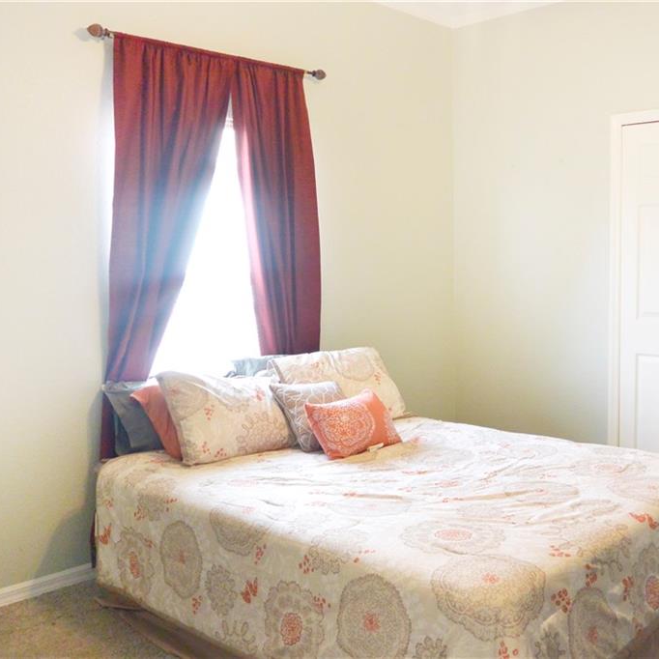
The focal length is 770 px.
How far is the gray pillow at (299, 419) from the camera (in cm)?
346.1
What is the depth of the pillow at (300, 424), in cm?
346.1
